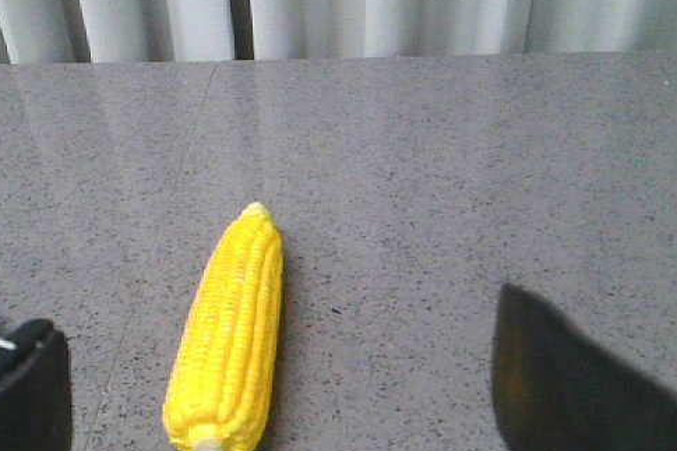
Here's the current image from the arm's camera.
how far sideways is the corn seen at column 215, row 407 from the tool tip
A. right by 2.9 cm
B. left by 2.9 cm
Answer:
B.
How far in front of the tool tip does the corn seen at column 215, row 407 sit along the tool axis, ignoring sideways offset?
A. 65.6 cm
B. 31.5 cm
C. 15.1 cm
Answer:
C.
